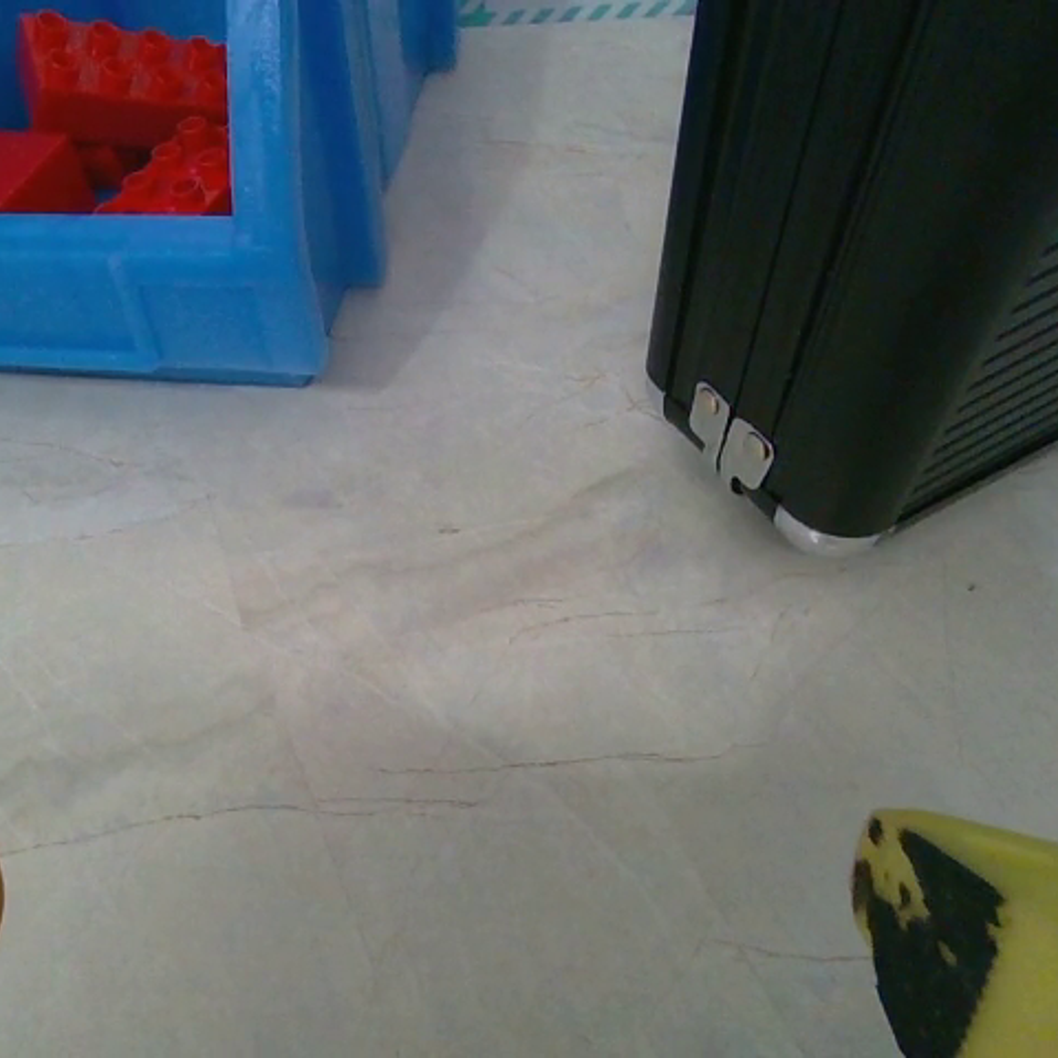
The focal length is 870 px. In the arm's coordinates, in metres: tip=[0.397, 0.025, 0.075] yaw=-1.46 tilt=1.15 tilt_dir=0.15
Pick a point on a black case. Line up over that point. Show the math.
Black case: at (907, 245)
Spot straight below the gripper: (455, 990)
Error right in the image ≈ 0.070 m
Error up in the image ≈ 0.076 m
Image right, in the arm's axes = (cos(yaw), sin(yaw)) = (cos(-1.46), sin(-1.46)) = (0.111, -0.994)
Image up, in the arm's axes = (-sin(yaw), cos(yaw)) = (0.994, 0.111)
Move = error right × image right + error up × image up = 0.070 × (0.111, -0.994) + 0.076 × (0.994, 0.111) = (0.083, -0.061) m
New position = tip + move = (0.397, 0.025) + (0.083, -0.061) = (0.480, -0.036) m
Length of the move = √(0.083² + (-0.061)²) = 0.103 m
Lined up already (within 0.02 m)? 0.103 ≥ 0.02, so no
